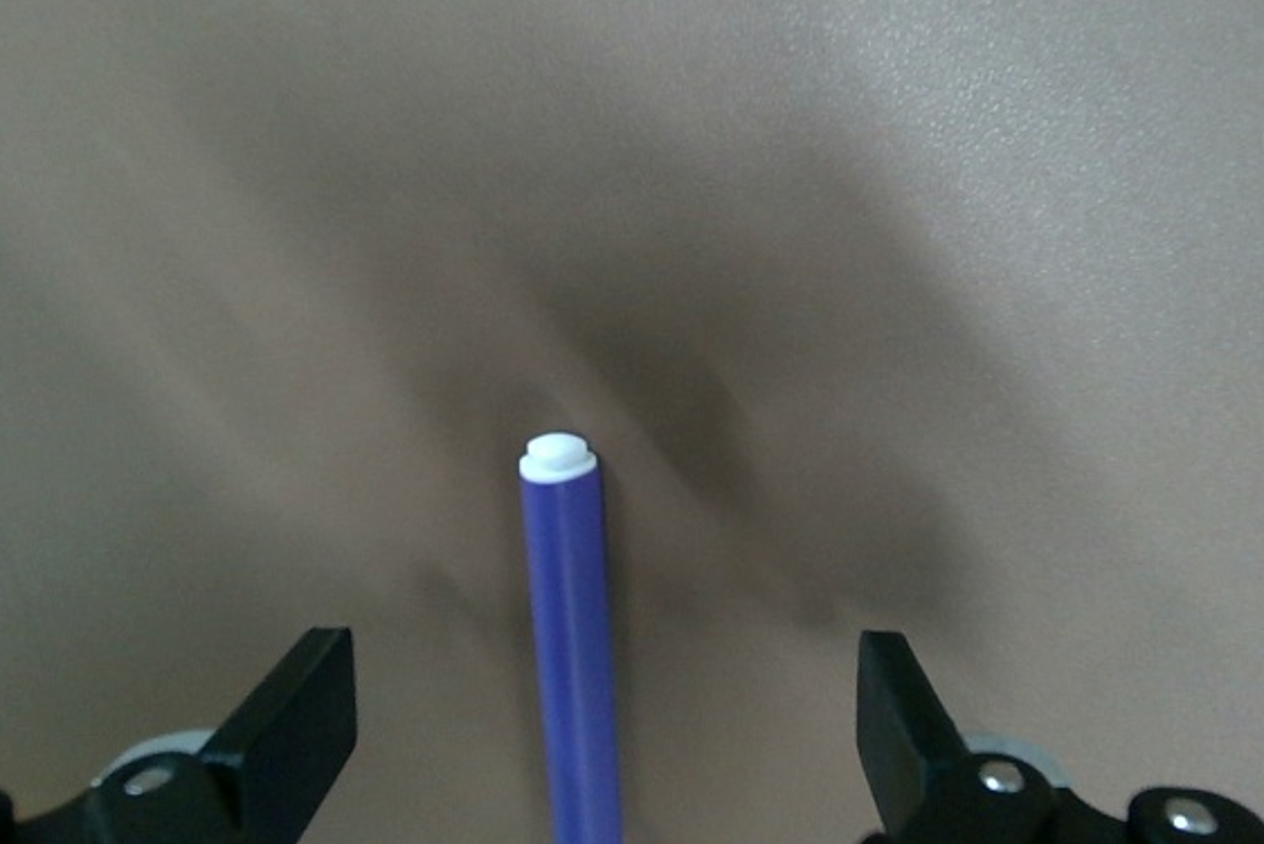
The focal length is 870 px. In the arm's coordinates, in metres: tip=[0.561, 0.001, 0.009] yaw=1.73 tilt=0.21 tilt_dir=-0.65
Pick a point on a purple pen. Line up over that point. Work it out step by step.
Purple pen: pixel (567, 651)
Spot straight below the gripper: (624, 603)
Gap right in the image ~ -0.012 m
Gap up in the image ~ -0.009 m
Image right, in the arm's axes = (cos(yaw), sin(yaw)) = (cos(1.73), sin(1.73)) = (-0.159, 0.987)
Image up, in the arm's axes = (-sin(yaw), cos(yaw)) = (-0.987, -0.159)
Move = gap right * image right + gap up * image up = -0.012 * (-0.159, 0.987) + (-0.009) * (-0.987, -0.159) = (0.011, -0.010) m
Goal = tip + move = (0.561, 0.001) + (0.011, -0.010) = (0.572, -0.009) m
Length of the move = sqrt(0.011**2 + (-0.010)**2) = 0.015 m
Lined up before the move (within 0.02 m)? 0.015 < 0.02, so yes
